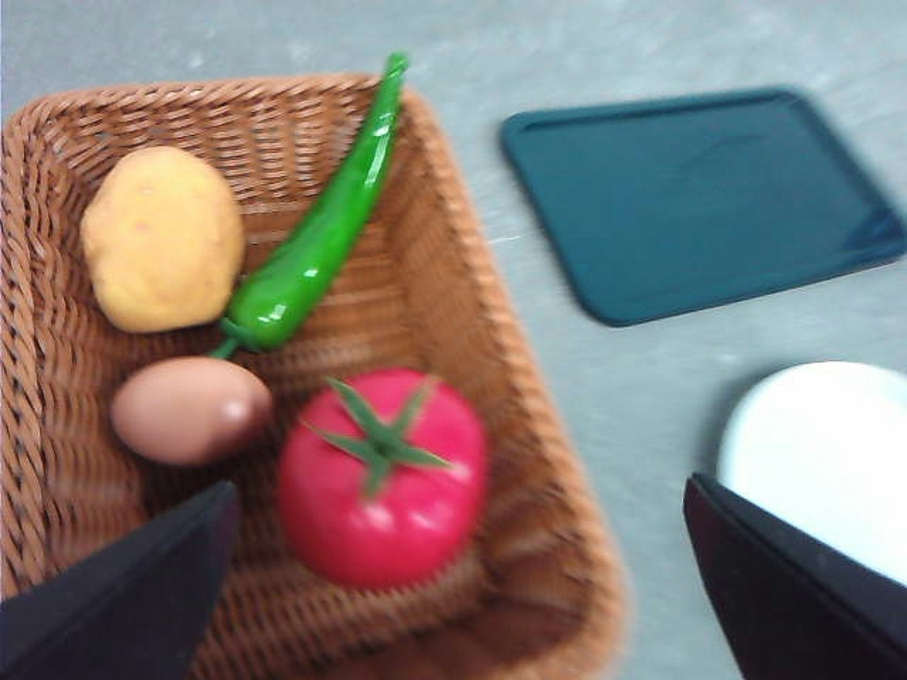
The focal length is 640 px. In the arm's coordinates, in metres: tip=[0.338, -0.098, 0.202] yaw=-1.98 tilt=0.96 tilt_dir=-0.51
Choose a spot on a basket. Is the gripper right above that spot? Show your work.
Basket: pixel (468, 298)
Going straight down, the gripper lands at: (407, 642)
Gap right in the image: about 0.018 m
Gap up in the image: about 0.137 m
Image right, in the arm's axes = (cos(yaw), sin(yaw)) = (cos(-1.98), sin(-1.98)) = (-0.398, -0.917)
Image up, in the arm's axes = (-sin(yaw), cos(yaw)) = (0.917, -0.398)
Move = gap right * image right + gap up * image up = 0.018 * (-0.398, -0.917) + 0.137 * (0.917, -0.398) = (0.118, -0.071) m
Goal = tip + move = (0.338, -0.098) + (0.118, -0.071) = (0.456, -0.169) m
Distance to move = sqrt(0.118^2 + (-0.071)^2) = 0.138 m
Lined up (within 0.02 m)? 0.138 >= 0.02, so no
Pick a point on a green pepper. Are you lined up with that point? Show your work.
Green pepper: pixel (319, 234)
Going straight down, the gripper lands at: (407, 642)
Gap right in the image: about -0.053 m
Gap up in the image: about 0.171 m
Image right, in the arm's axes = (cos(yaw), sin(yaw)) = (cos(-1.98), sin(-1.98)) = (-0.398, -0.917)
Image up, in the arm's axes = (-sin(yaw), cos(yaw)) = (0.917, -0.398)
Move = gap right * image right + gap up * image up = -0.053 * (-0.398, -0.917) + 0.171 * (0.917, -0.398) = (0.178, -0.019) m
Goal = tip + move = (0.338, -0.098) + (0.178, -0.019) = (0.516, -0.117) m
Distance to move = sqrt(0.178^2 + (-0.019)^2) = 0.179 m
Lined up (within 0.02 m)? 0.179 >= 0.02, so no
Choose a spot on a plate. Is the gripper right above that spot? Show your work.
Plate: pixel (829, 454)
Going straight down, the gripper lands at: (407, 642)
Gap right in the image: about 0.224 m
Gap up in the image: about 0.099 m
Image right, in the arm's axes = (cos(yaw), sin(yaw)) = (cos(-1.98), sin(-1.98)) = (-0.398, -0.917)
Image up, in the arm's axes = (-sin(yaw), cos(yaw)) = (0.917, -0.398)
Move = gap right * image right + gap up * image up = 0.224 * (-0.398, -0.917) + 0.099 * (0.917, -0.398) = (0.002, -0.245) m
Goal = tip + move = (0.338, -0.098) + (0.002, -0.245) = (0.340, -0.343) m
Distance to move = sqrt(0.002^2 + (-0.245)^2) = 0.245 m
Lined up (within 0.02 m)? 0.245 >= 0.02, so no
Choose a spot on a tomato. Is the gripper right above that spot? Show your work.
Tomato: pixel (384, 480)
Going straight down, the gripper lands at: (407, 642)
Gap right in the image: about -0.014 m
Gap up in the image: about 0.038 m
Image right, in the arm's axes = (cos(yaw), sin(yaw)) = (cos(-1.98), sin(-1.98)) = (-0.398, -0.917)
Image up, in the arm's axes = (-sin(yaw), cos(yaw)) = (0.917, -0.398)
Move = gap right * image right + gap up * image up = -0.014 * (-0.398, -0.917) + 0.038 * (0.917, -0.398) = (0.040, -0.002) m
Goal = tip + move = (0.338, -0.098) + (0.040, -0.002) = (0.378, -0.100) m
Distance to move = sqrt(0.040^2 + (-0.002)^2) = 0.040 m
Lined up (within 0.02 m)? 0.040 >= 0.02, so no
